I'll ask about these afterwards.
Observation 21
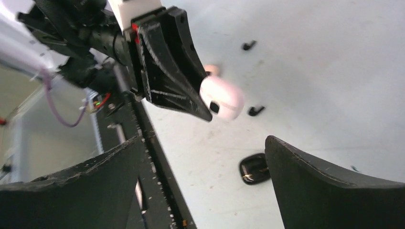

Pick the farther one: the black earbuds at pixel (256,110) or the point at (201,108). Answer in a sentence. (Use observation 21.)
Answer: That's the black earbuds at pixel (256,110).
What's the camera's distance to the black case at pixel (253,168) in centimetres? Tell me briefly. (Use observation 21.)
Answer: Looks like 31.6 cm.
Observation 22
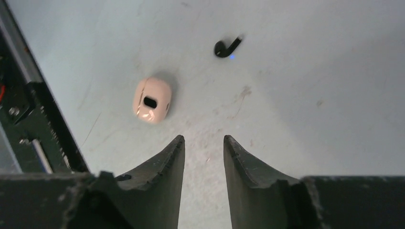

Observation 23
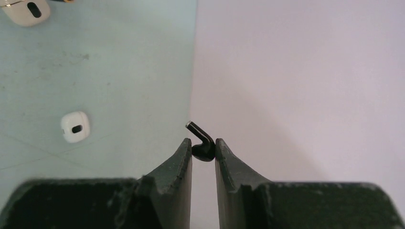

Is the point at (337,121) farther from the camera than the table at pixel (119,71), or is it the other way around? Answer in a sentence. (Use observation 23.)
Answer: The point at (337,121) sits farther back.
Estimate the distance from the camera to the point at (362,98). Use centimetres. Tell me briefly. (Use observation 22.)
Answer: 18.3 cm or so.
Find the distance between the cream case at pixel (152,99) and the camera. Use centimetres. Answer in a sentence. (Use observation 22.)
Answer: It's about 23.6 cm away.
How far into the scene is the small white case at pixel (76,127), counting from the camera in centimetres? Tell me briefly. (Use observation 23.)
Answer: 35.0 cm from the camera.
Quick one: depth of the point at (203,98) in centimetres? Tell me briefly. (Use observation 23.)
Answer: About 77.2 cm.
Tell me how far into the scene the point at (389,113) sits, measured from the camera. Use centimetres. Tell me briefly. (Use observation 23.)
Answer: Depth: 55.2 cm.
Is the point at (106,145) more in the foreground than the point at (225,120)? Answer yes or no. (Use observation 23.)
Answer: yes
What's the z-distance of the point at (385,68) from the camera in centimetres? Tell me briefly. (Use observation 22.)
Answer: 17.5 cm.
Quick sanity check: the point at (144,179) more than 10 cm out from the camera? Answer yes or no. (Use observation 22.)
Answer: no
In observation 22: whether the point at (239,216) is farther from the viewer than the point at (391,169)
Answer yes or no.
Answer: no
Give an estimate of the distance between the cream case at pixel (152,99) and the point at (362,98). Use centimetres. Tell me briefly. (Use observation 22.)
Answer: Roughly 20.8 cm in a straight line.
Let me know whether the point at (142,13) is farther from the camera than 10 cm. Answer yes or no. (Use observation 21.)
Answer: yes
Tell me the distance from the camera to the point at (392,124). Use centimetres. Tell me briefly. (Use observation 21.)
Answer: Close to 27.7 cm.
